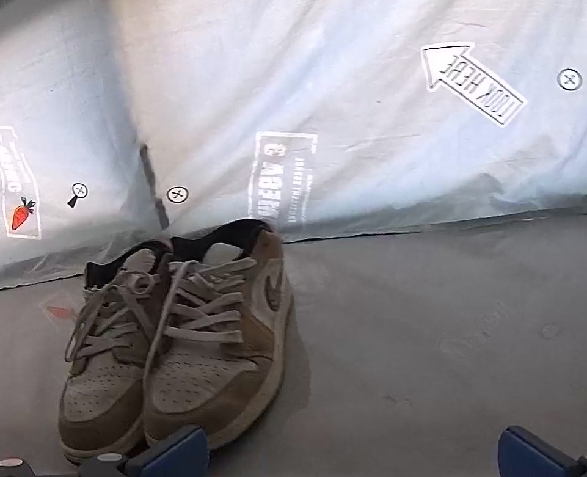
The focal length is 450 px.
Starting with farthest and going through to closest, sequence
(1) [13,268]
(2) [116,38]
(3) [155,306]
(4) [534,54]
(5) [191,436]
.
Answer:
(1) [13,268] > (2) [116,38] > (4) [534,54] > (3) [155,306] > (5) [191,436]

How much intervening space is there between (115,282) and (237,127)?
0.947 ft

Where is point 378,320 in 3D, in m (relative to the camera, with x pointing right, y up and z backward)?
(0.078, -0.075, -0.410)

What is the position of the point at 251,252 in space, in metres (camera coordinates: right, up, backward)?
(-0.034, -0.011, -0.377)

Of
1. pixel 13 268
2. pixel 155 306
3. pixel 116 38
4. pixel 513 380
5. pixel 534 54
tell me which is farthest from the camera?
pixel 13 268

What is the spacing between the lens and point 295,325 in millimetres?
429

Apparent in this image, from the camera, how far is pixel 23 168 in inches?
26.07

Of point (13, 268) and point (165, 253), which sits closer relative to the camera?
point (165, 253)

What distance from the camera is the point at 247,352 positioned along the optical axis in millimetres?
327

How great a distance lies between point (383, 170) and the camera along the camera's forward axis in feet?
1.864

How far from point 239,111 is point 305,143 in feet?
0.312

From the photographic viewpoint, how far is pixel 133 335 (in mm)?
349

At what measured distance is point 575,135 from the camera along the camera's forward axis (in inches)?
19.73

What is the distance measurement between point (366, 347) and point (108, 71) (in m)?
0.489

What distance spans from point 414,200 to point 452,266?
128mm

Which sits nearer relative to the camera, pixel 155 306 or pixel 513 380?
pixel 513 380

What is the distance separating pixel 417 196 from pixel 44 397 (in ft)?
1.625

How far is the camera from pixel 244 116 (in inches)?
22.76

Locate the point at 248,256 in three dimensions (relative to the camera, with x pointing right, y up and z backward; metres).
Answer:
(-0.037, -0.015, -0.376)

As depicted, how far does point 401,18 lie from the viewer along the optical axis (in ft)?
1.608

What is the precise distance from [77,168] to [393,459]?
61.5 cm

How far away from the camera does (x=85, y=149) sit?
2.066 feet

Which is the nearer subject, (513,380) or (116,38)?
(513,380)
